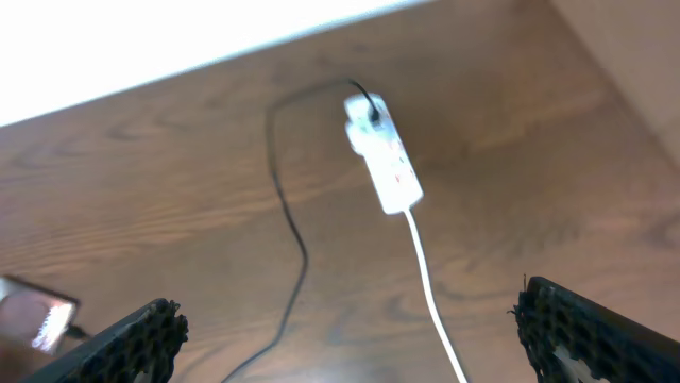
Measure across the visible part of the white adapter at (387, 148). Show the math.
Actual size ≈ 6.3 cm
Opposite edges: (365, 159), (400, 143)
Size in the image = √((400 - 365)² + (159 - 143)²) = 38 px
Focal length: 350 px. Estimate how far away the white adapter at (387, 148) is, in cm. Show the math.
Distance from the camera = focal length × actual size / size in the image = 350 × 6.3 / 38 = 58.0 cm
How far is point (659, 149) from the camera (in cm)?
53.1
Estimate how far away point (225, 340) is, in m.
0.50
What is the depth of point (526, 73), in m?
0.61
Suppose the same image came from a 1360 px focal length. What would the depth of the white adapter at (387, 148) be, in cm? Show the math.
Distance from the camera = focal length × actual size / size in the image = 1360 × 6.3 / 38 = 225.5 cm
